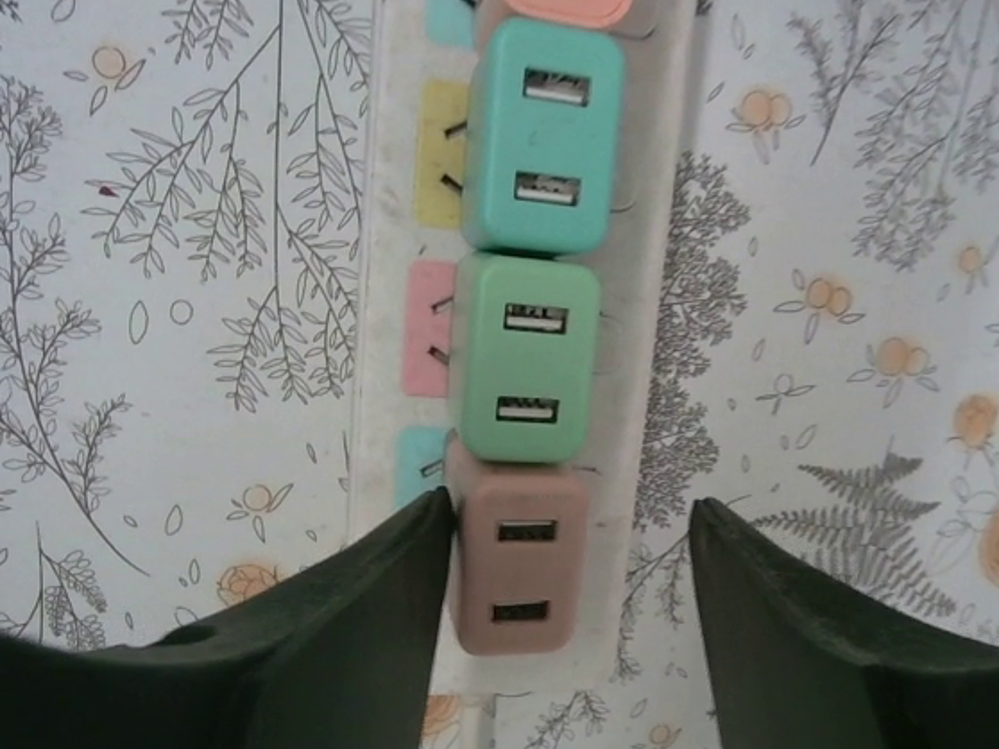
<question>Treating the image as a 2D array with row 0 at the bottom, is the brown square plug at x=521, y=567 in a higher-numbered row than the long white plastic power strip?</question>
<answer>No</answer>
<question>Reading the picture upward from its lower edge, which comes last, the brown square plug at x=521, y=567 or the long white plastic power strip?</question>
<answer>The long white plastic power strip</answer>
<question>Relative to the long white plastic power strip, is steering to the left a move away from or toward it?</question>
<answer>Away from</answer>
